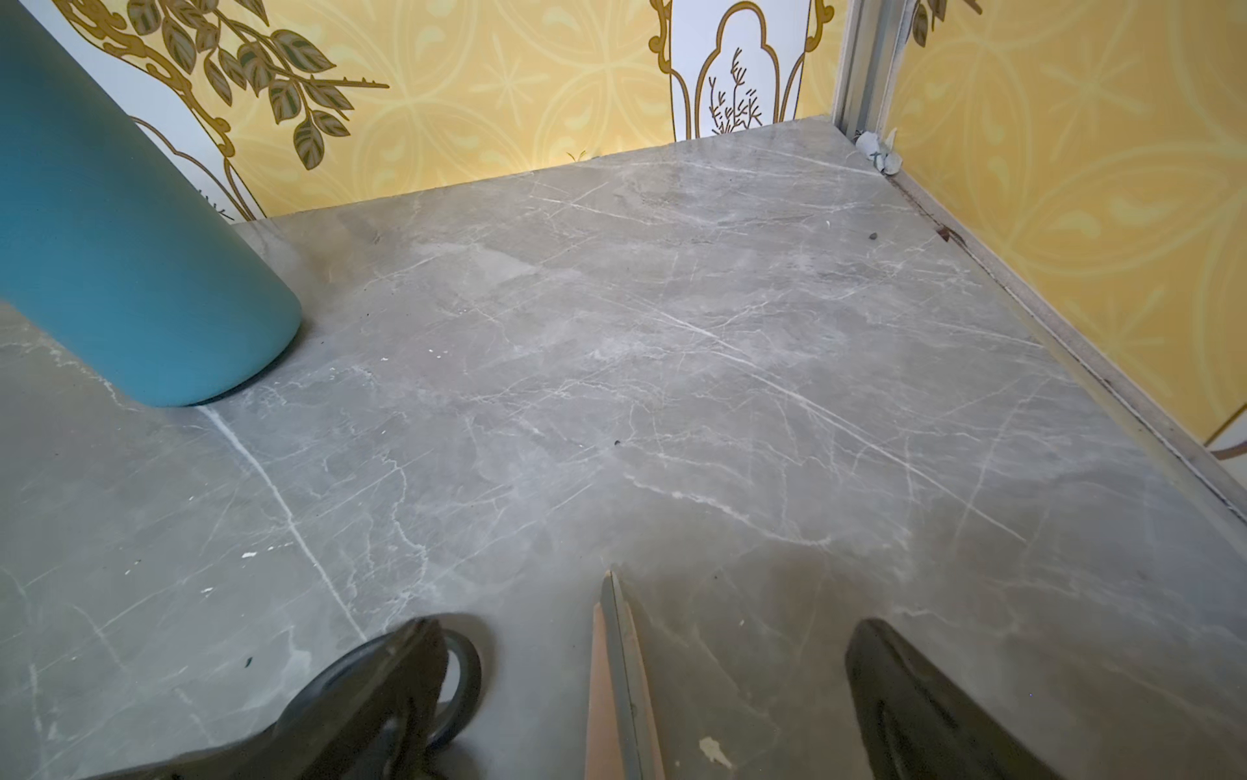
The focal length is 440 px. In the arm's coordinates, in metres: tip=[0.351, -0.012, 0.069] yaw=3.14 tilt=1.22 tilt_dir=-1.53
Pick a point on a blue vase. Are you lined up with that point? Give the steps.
Blue vase: at (127, 269)
Going straight down, the gripper lands at: (660, 704)
Error right in the image ≈ -0.248 m
Error up in the image ≈ 0.156 m
Image right, in the arm's axes = (cos(yaw), sin(yaw)) = (cos(3.14), sin(3.14)) = (-1.000, 0.002)
Image up, in the arm's axes = (-sin(yaw), cos(yaw)) = (-0.002, -1.000)
Move = error right × image right + error up × image up = -0.248 × (-1.000, 0.002) + 0.156 × (-0.002, -1.000) = (0.248, -0.156) m
Target = tip + move = (0.351, -0.012) + (0.248, -0.156) = (0.599, -0.168) m
Distance to move = √(0.248² + (-0.156)²) = 0.293 m
Lined up (within 0.02 m)? 0.293 ≥ 0.02, so no
